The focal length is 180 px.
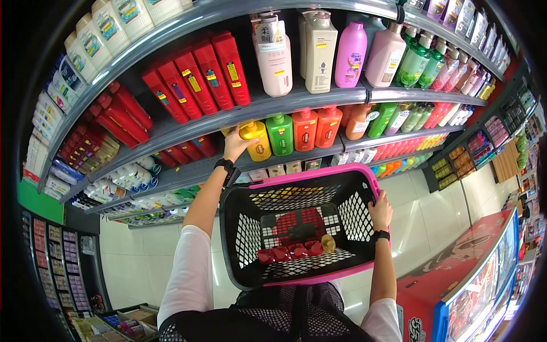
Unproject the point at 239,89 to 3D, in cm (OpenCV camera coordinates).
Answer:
(-10.8, -20.9, 37.3)

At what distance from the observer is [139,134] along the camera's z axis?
0.389 m

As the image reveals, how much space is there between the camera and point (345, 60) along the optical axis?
384mm

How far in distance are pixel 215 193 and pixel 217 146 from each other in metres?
0.430

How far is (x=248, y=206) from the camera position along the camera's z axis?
2.381 ft

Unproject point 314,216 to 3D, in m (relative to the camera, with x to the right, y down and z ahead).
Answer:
(0.172, 0.223, 0.969)

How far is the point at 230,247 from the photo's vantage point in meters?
0.547

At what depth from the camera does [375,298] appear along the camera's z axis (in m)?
0.314

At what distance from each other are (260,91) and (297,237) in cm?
75.8

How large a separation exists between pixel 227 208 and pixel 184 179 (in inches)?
13.91

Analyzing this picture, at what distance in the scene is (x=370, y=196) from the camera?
595 millimetres

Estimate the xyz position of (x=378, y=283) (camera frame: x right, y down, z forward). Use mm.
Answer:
(243, 276, 344)

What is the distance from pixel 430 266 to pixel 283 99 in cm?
165.2

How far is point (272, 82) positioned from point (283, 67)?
51mm

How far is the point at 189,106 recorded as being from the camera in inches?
14.80

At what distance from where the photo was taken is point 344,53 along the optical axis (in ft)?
1.219

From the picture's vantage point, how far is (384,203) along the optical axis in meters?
0.510
